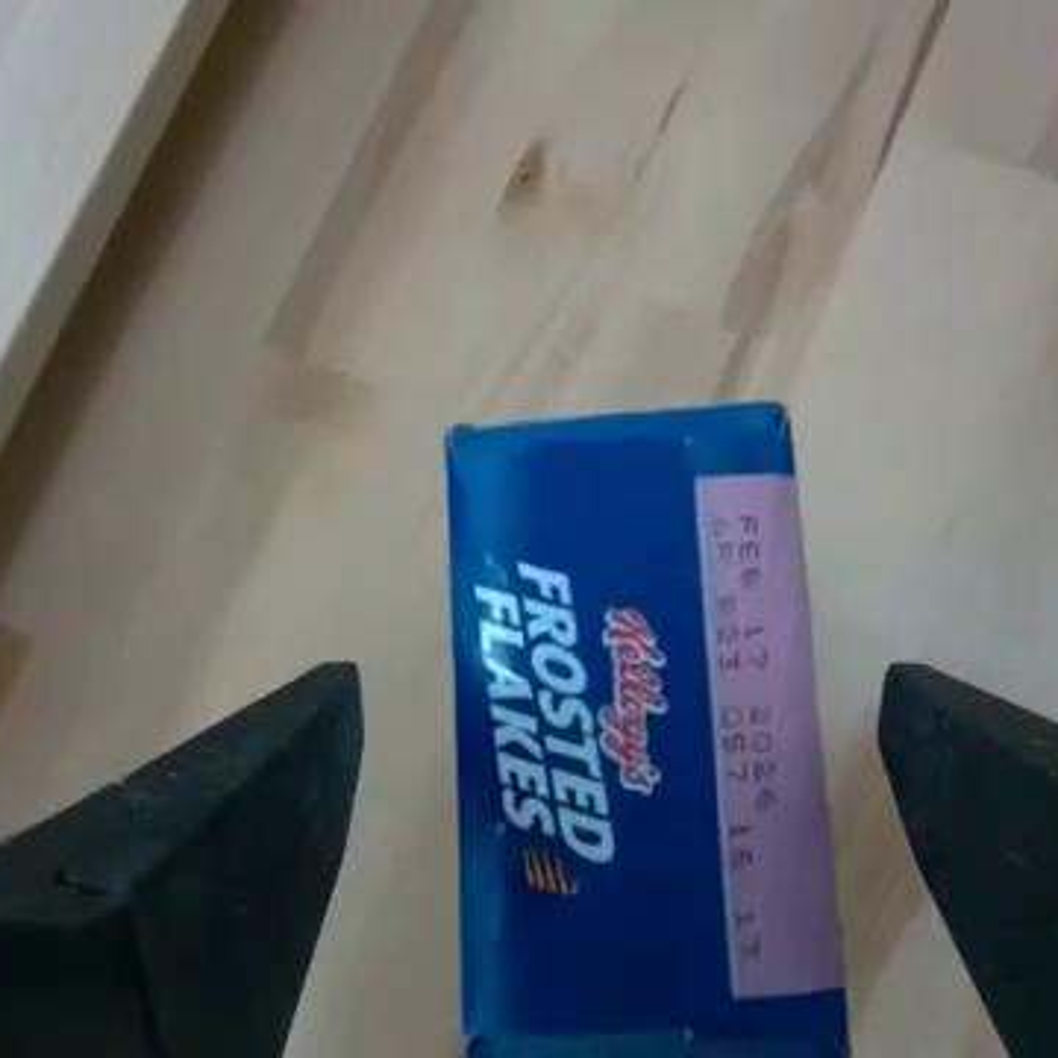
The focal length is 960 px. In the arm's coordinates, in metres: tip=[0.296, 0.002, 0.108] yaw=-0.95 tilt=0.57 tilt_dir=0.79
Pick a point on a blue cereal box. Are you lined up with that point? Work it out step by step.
Blue cereal box: pixel (642, 812)
Going straight down, the gripper lands at: (625, 703)
Gap right in the image ≈ 0.003 m
Gap up in the image ≈ -0.012 m
Image right, in the arm's axes = (cos(yaw), sin(yaw)) = (cos(-0.95), sin(-0.95)) = (0.582, -0.813)
Image up, in the arm's axes = (-sin(yaw), cos(yaw)) = (0.813, 0.582)
Move = gap right × image right + gap up × image up = 0.003 × (0.582, -0.813) + (-0.012) × (0.813, 0.582) = (-0.008, -0.009) m
Goal = tip + move = (0.296, 0.002) + (-0.008, -0.009) = (0.288, -0.007) m
Length of the move = √((-0.008)² + (-0.009)²) = 0.012 m
Lined up (within 0.02 m)? 0.012 < 0.02, so yes
